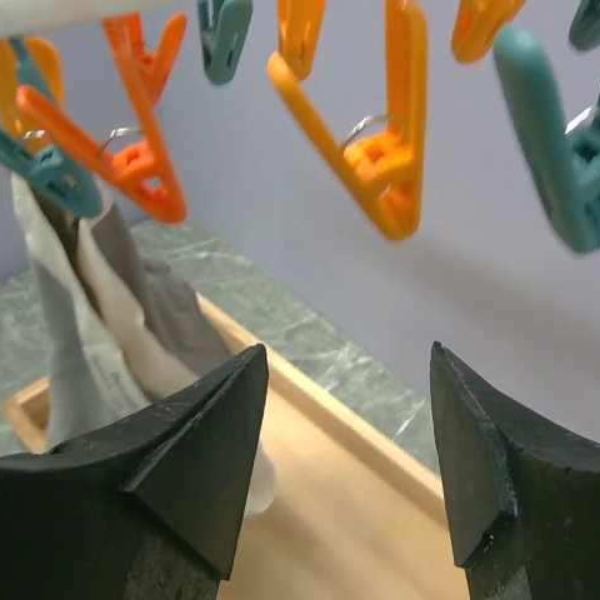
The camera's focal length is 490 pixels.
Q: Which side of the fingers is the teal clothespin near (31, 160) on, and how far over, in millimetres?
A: About 113 millimetres left, I think.
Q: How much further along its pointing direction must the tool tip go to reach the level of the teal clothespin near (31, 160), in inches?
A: Close to 2.6 inches.
